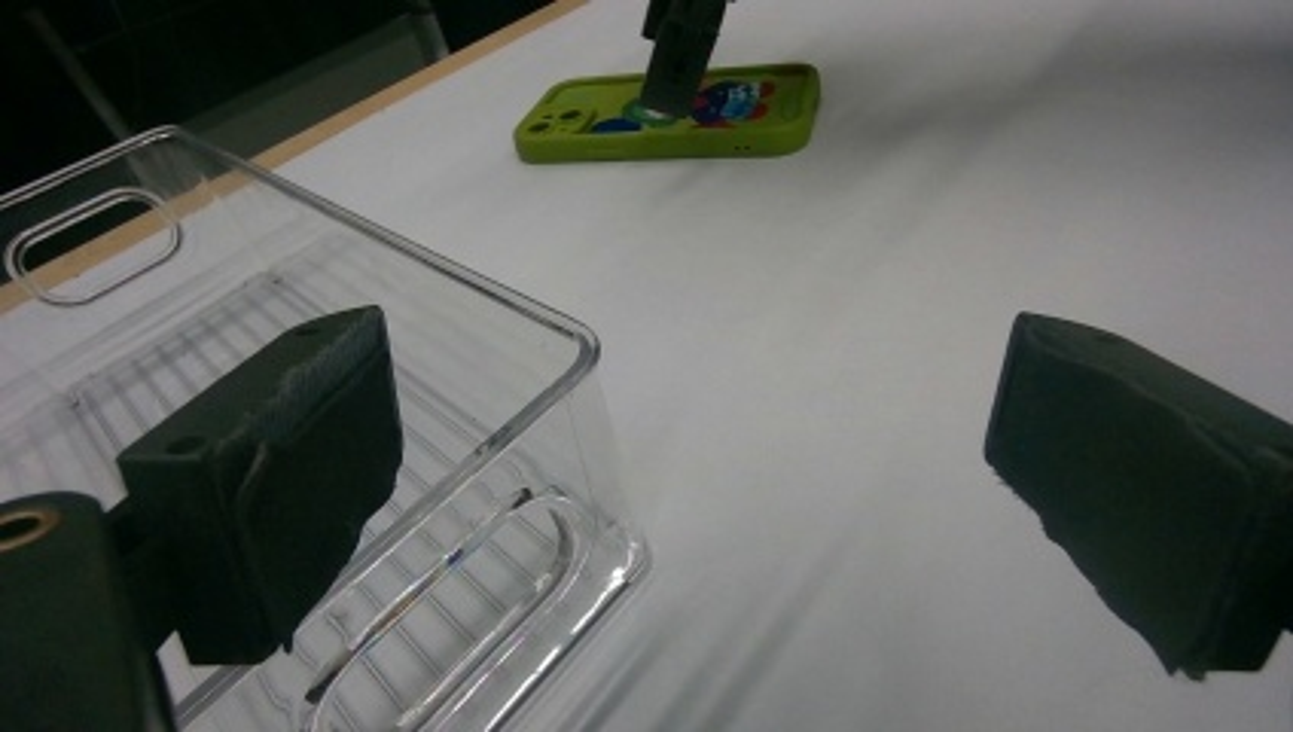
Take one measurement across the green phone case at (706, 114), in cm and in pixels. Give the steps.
Real size ≈ 15.3 cm
Edge pixels: (516, 127), (814, 107)
Apparent size = sqrt((814 - 516)^2 + (127 - 107)^2) = 299 px
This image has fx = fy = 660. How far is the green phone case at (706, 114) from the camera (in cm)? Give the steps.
Depth = focal length * real size / apparent size = 660 * 15.3 / 299 = 33.8 cm
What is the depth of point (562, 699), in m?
0.149
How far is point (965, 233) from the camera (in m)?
0.241
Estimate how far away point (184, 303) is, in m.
0.304
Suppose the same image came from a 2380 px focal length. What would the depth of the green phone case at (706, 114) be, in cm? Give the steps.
Depth = focal length * real size / apparent size = 2380 * 15.3 / 299 = 121.8 cm
